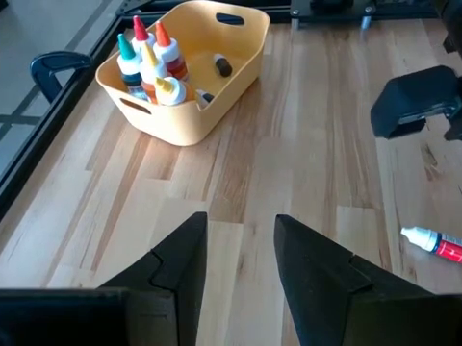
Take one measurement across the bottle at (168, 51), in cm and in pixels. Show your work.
Actual size ≈ 5.9 cm
Edge pixels: (156, 34), (188, 77)
Apparent size = √((188 - 156)² + (77 - 34)²) = 54 px
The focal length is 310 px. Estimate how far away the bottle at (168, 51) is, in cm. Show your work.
Depth = focal length · actual size / apparent size = 310 · 5.9 / 54 = 33.9 cm
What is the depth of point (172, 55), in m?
0.343
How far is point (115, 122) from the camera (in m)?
0.429
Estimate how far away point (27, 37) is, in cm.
256.1
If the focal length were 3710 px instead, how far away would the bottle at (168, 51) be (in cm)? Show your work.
Depth = focal length · actual size / apparent size = 3710 · 5.9 / 54 = 405.4 cm
